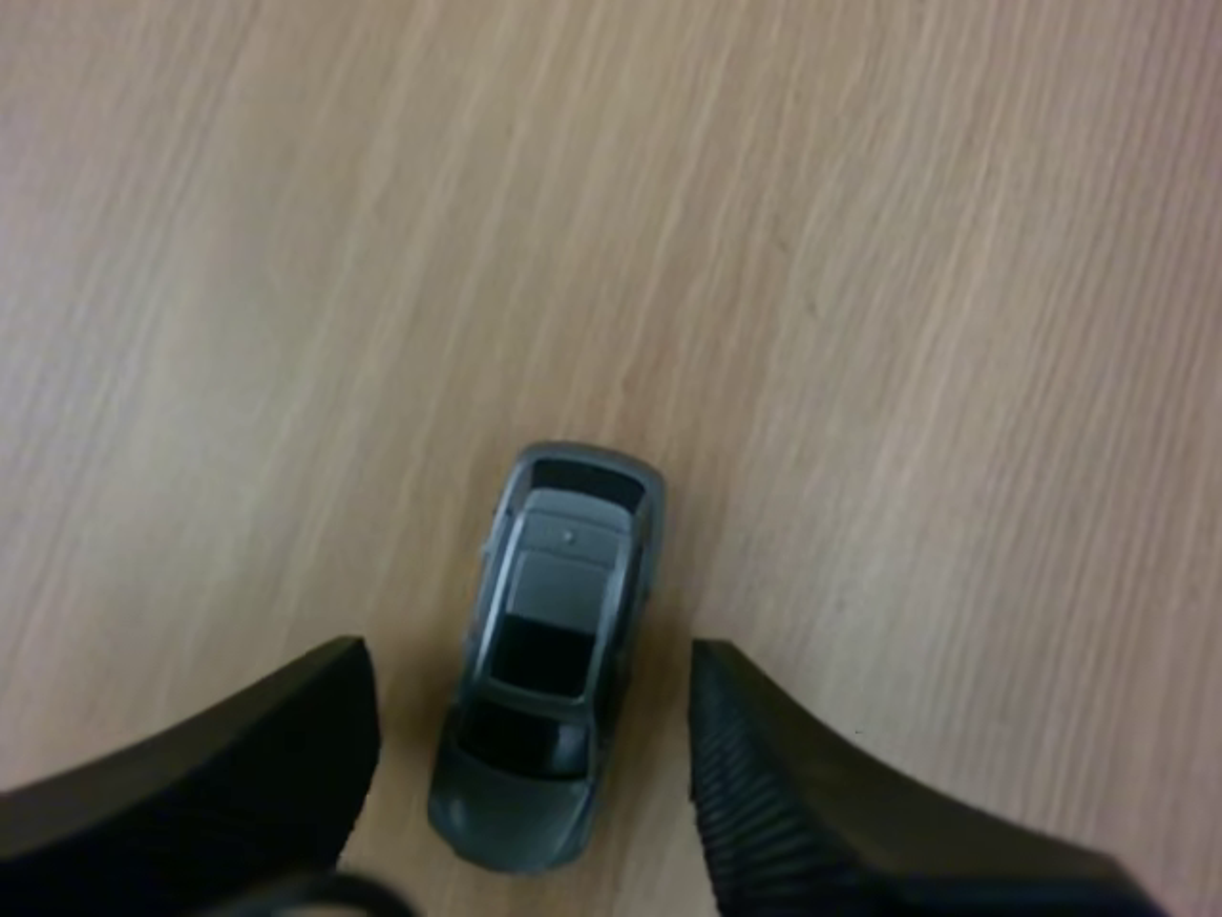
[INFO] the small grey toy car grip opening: 25 millimetres
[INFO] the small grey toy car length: 67 millimetres
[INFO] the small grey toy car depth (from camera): 109 millimetres
